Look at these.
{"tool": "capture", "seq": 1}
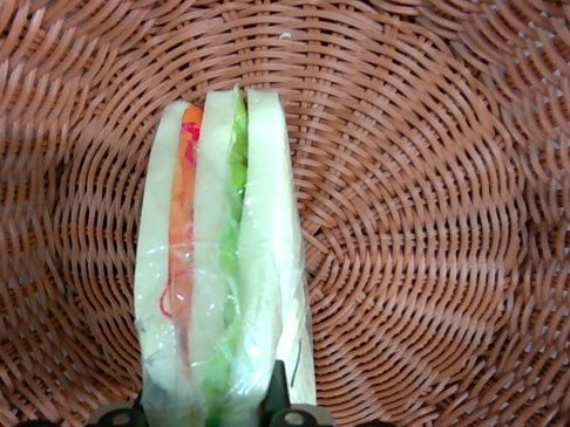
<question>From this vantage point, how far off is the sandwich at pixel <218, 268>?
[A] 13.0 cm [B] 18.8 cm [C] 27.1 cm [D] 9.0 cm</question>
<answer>A</answer>
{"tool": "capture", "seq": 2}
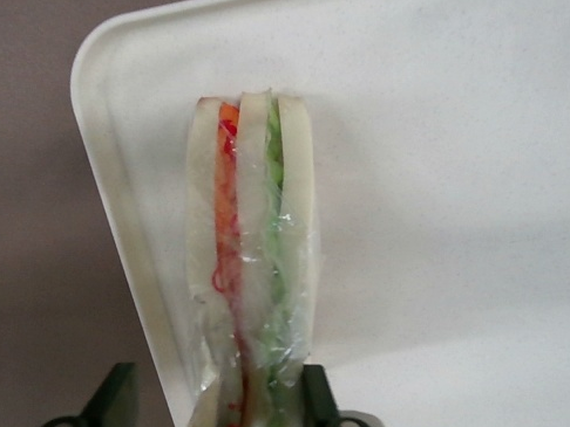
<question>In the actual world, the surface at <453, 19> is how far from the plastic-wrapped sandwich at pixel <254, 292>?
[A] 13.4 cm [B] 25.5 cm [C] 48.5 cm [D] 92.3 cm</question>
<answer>A</answer>
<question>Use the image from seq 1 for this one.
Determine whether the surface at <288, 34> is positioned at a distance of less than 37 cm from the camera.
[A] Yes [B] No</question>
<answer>A</answer>
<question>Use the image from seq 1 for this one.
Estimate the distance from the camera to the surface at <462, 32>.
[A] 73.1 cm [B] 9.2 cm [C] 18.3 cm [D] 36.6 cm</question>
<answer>C</answer>
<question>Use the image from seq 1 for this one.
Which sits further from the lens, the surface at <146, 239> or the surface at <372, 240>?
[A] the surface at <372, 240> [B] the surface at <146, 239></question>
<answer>A</answer>
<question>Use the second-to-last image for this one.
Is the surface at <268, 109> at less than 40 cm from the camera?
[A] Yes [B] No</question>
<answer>A</answer>
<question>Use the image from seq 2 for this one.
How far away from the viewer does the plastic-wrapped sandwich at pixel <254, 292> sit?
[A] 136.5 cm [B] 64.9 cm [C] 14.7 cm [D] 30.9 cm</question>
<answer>C</answer>
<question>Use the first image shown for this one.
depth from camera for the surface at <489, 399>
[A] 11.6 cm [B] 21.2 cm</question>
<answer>B</answer>
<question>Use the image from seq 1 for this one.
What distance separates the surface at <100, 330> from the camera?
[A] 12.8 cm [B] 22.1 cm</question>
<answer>B</answer>
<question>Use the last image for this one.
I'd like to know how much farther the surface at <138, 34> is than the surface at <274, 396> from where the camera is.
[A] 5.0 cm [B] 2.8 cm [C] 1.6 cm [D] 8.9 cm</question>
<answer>A</answer>
